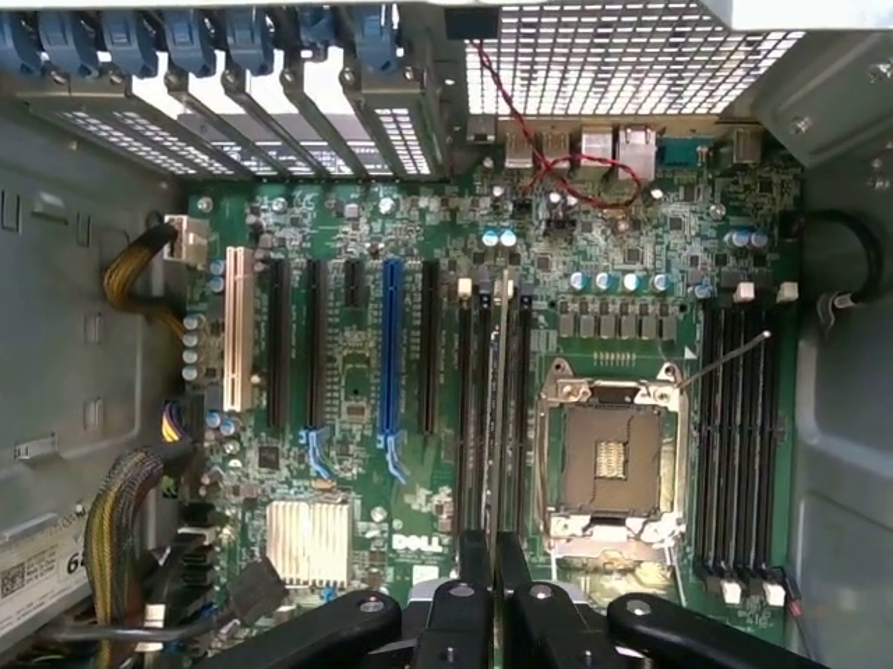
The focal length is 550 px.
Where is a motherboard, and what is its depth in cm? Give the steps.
Location: (423, 363)
Edges: (183, 375), (791, 391)
Apparent size = sqrt((791 - 183)^2 + (391 - 375)^2) = 608 px
Real size ≈ 31.7 cm
Depth = focal length * real size / apparent size = 550 * 31.7 / 608 = 28.7 cm
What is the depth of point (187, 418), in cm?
28.4
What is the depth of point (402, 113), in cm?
19.9
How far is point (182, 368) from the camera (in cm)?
30.7
